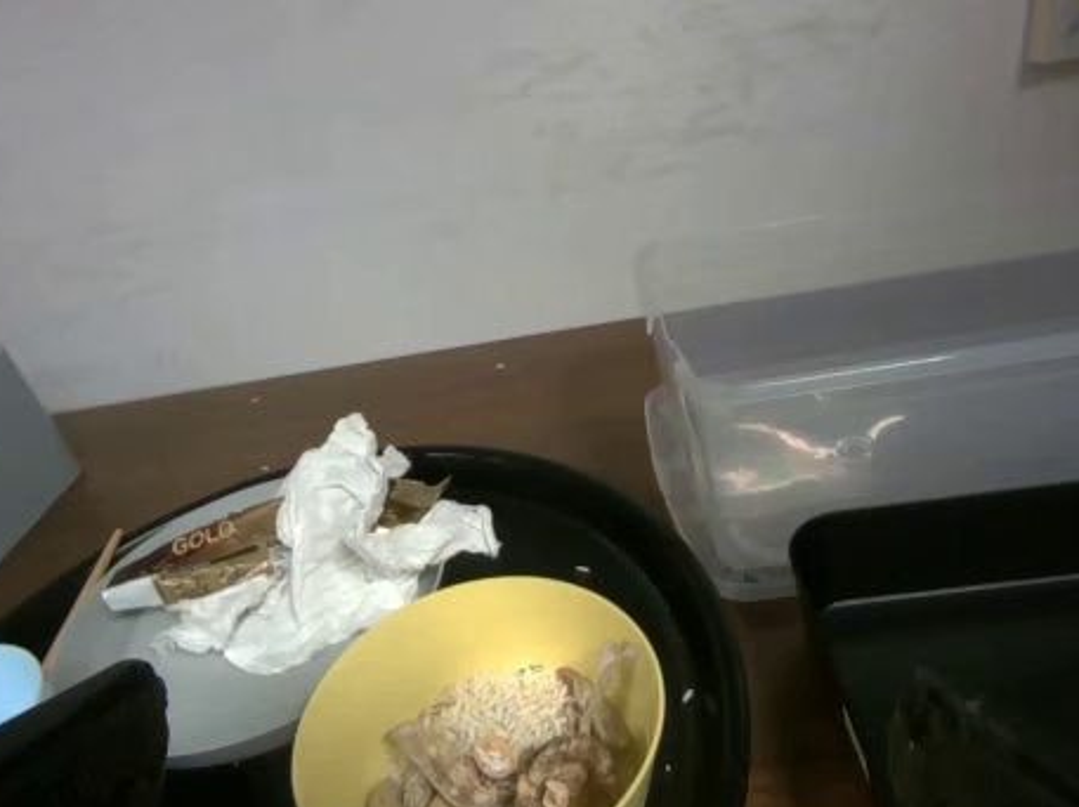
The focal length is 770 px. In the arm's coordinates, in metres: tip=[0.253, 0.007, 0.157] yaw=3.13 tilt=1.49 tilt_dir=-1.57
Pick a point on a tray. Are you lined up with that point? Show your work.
Tray: pixel (1054, 617)
Where the gripper would land if it went straight down: below the picture
Error right in the picture ≈ 0.175 m
Error up in the picture ≈ 0.152 m
Picture right, in the arm's axes = (cos(yaw), sin(yaw)) = (cos(3.13), sin(3.13)) = (-1.000, 0.012)
Picture up, in the arm's axes = (-sin(yaw), cos(yaw)) = (-0.012, -1.000)
Move = error right × picture right + error up × picture up = 0.175 × (-1.000, 0.012) + 0.152 × (-0.012, -1.000) = (-0.177, -0.150) m
Target = tip + move = (0.253, 0.007) + (-0.177, -0.150) = (0.076, -0.143) m
Distance to move = √((-0.177)² + (-0.150)²) = 0.232 m
Lined up (within 0.02 m)? 0.232 ≥ 0.02, so no
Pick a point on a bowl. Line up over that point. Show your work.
Bowl: pixel (480, 685)
Where the gripper would land if it went straight down: below the picture
Error right in the picture ≈ -0.045 m
Error up in the picture ≈ 0.139 m
Picture right, in the arm's axes = (cos(yaw), sin(yaw)) = (cos(3.13), sin(3.13)) = (-1.000, 0.012)
Picture up, in the arm's axes = (-sin(yaw), cos(yaw)) = (-0.012, -1.000)
Move = error right × picture right + error up × picture up = -0.045 × (-1.000, 0.012) + 0.139 × (-0.012, -1.000) = (0.043, -0.140) m
Target = tip + move = (0.253, 0.007) + (0.043, -0.140) = (0.296, -0.133) m
Distance to move = √(0.043² + (-0.140)²) = 0.146 m
Already lined up (within 0.02 m)? 0.146 ≥ 0.02, so no
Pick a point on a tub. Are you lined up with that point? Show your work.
Tub: pixel (959, 376)
Where the gripper would land if it went straight down: below the picture
Error right in the picture ≈ 0.148 m
Error up in the picture ≈ 0.187 m
Picture right, in the arm's axes = (cos(yaw), sin(yaw)) = (cos(3.13), sin(3.13)) = (-1.000, 0.012)
Picture up, in the arm's axes = (-sin(yaw), cos(yaw)) = (-0.012, -1.000)
Move = error right × picture right + error up × picture up = 0.148 × (-1.000, 0.012) + 0.187 × (-0.012, -1.000) = (-0.150, -0.185) m
Target = tip + move = (0.253, 0.007) + (-0.150, -0.185) = (0.103, -0.178) m
Distance to move = √((-0.150)² + (-0.185)²) = 0.238 m
Lined up (within 0.02 m)? 0.238 ≥ 0.02, so no
